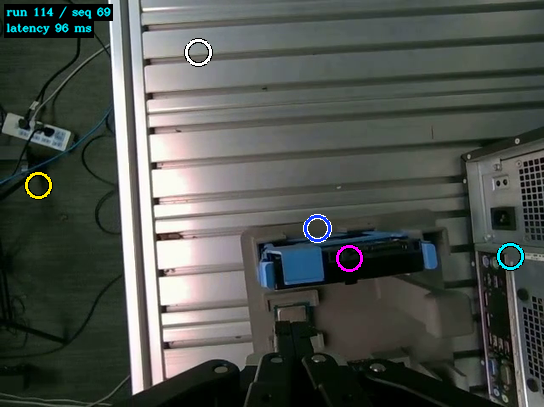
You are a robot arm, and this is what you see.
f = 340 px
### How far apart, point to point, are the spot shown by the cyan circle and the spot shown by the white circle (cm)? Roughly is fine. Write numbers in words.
thirty-nine centimetres

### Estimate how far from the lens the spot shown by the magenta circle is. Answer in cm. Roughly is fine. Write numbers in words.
twenty-two centimetres

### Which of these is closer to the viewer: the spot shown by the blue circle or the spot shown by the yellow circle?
the spot shown by the blue circle

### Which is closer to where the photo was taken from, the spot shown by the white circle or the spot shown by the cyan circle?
the spot shown by the cyan circle

